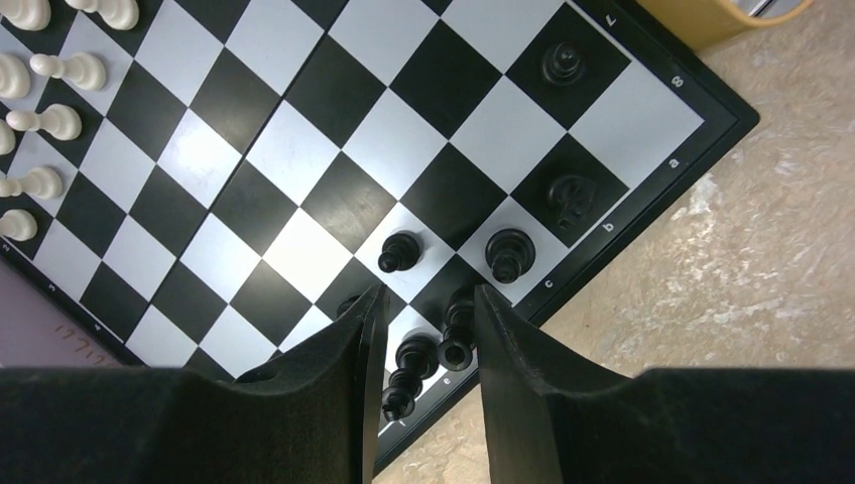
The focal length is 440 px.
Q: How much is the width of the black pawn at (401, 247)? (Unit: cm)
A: 1.5 centimetres
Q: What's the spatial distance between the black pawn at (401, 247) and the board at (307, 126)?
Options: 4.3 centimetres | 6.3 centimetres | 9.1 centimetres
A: 6.3 centimetres
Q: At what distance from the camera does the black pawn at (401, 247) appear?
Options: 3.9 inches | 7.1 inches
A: 7.1 inches
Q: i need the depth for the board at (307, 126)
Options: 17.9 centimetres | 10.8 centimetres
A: 17.9 centimetres
